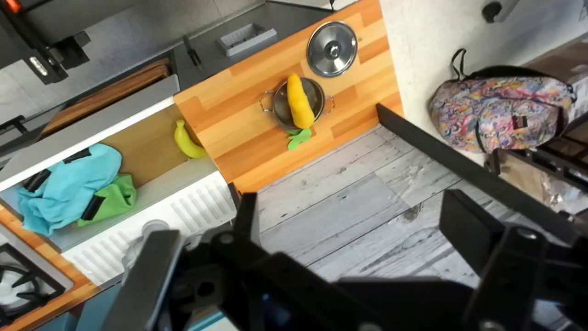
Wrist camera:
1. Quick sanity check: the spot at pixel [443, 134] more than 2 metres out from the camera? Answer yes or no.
no
